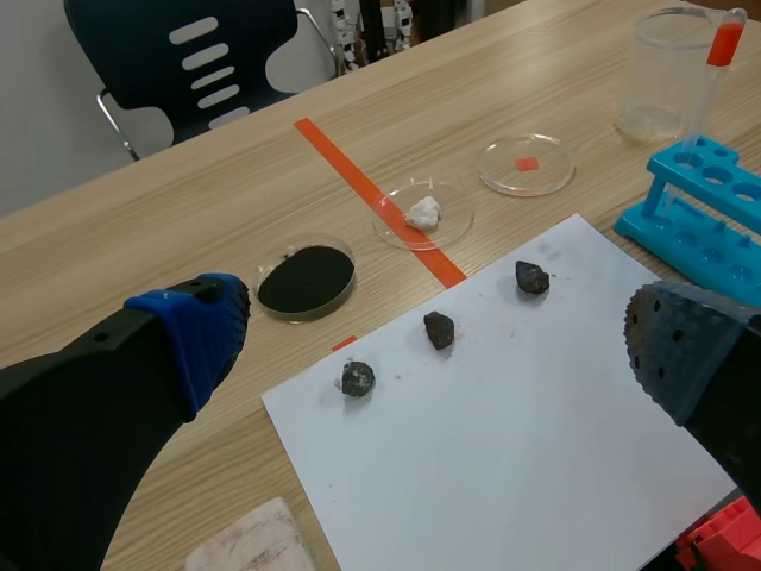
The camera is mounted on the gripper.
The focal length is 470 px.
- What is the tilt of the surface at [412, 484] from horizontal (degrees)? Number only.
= 1
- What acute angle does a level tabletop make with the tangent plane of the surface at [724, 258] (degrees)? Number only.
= 4
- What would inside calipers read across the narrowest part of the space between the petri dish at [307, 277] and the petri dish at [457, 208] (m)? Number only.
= 0.03
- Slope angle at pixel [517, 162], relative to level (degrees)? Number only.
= 0
